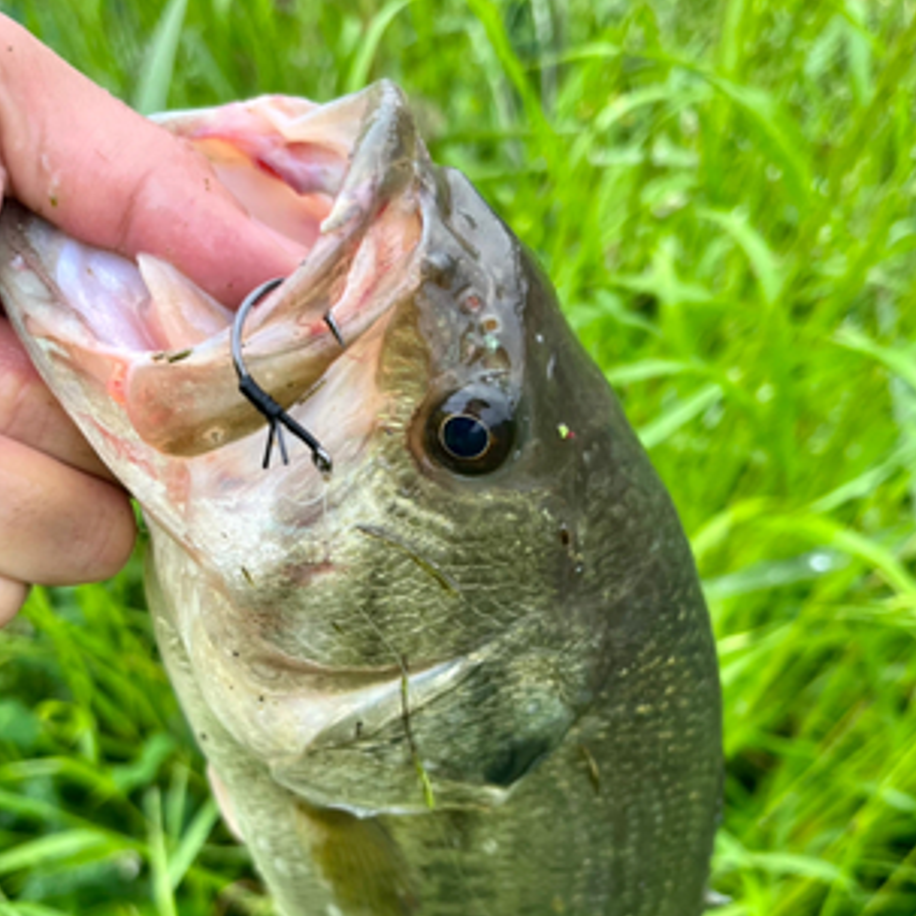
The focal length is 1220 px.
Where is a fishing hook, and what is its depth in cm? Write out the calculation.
Pixel: (264, 397)
Edge pixels: (252, 291), (318, 470)
Size in the image = √((318 − 252)² + (470 − 291)²) = 191 px
True size ≈ 3.5 cm
Depth = focal length × true size ÷ size in the image = 1220 × 3.5 ÷ 191 = 22.4 cm
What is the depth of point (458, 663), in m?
0.271
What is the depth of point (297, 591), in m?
0.257
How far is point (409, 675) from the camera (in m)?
0.271
